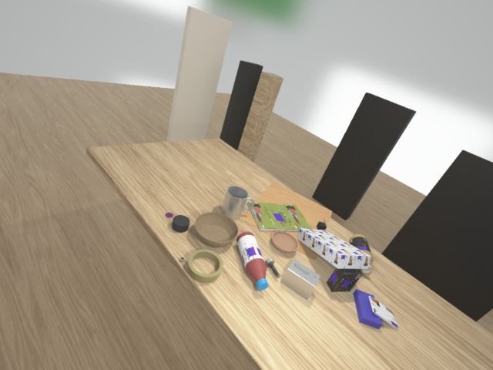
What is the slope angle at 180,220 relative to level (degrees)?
1°
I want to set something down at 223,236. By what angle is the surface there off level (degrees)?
0°
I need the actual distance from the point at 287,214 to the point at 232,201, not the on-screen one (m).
0.266 m
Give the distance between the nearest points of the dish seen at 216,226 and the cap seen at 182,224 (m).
0.018 m
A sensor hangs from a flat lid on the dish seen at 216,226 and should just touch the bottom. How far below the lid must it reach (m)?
0.037 m
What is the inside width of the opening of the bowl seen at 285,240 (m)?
0.088 m
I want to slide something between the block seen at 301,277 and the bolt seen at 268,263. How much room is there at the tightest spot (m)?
0.008 m
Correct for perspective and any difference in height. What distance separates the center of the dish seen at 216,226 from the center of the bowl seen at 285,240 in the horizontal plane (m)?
0.235 m
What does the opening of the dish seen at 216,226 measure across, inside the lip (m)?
0.133 m
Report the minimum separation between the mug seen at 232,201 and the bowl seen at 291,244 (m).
0.118 m
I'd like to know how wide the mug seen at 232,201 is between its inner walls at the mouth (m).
0.074 m
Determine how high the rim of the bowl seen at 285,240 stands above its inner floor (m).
0.021 m
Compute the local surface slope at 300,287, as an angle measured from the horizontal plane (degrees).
90°
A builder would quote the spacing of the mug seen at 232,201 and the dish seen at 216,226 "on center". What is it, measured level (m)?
0.144 m
